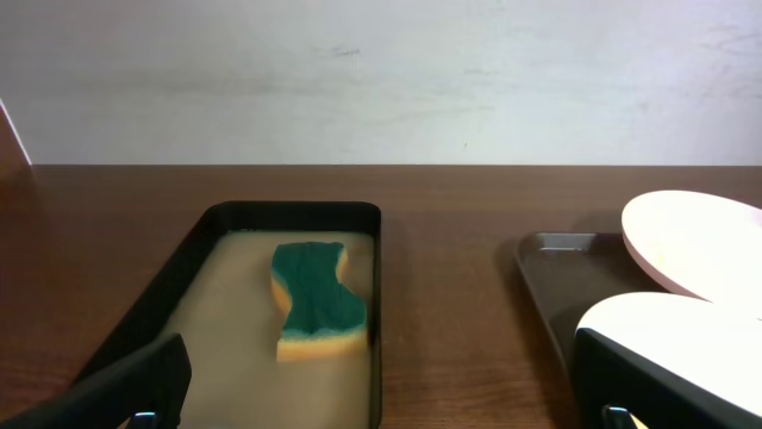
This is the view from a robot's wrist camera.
(1) Need the left-right offset of the sponge at column 324, row 333 wrt the fingertips.
Solution: 42 mm to the left.
(2) What's the horizontal offset of the small black tray at column 578, row 267 from the tool tip in this view?
Solution: 201 mm to the right.
(3) How far ahead along the tool axis is the sponge at column 324, row 333 from the TCP?
Solution: 142 mm.
(4) What's the approach-axis offset to the small black tray at column 578, row 267 from the fingertips?
Solution: 263 mm.
